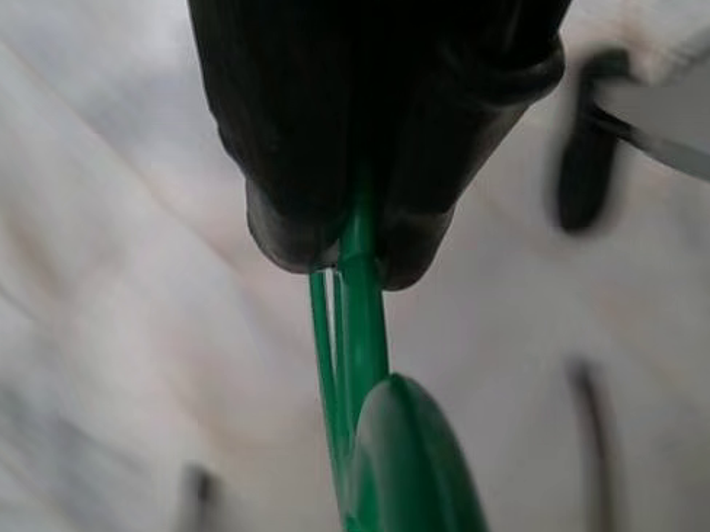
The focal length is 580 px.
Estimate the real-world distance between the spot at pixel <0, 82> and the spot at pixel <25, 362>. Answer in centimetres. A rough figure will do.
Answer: ~31 centimetres
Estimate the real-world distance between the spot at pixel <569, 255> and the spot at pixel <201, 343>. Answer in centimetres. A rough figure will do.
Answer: ~41 centimetres
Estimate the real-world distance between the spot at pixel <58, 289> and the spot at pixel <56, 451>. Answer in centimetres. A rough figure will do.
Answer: ~19 centimetres
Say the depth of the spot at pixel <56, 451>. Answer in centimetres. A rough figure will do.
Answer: ~64 centimetres
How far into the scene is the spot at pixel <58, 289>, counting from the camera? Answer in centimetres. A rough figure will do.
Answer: ~63 centimetres
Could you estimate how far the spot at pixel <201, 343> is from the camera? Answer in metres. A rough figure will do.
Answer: ~0.63 metres
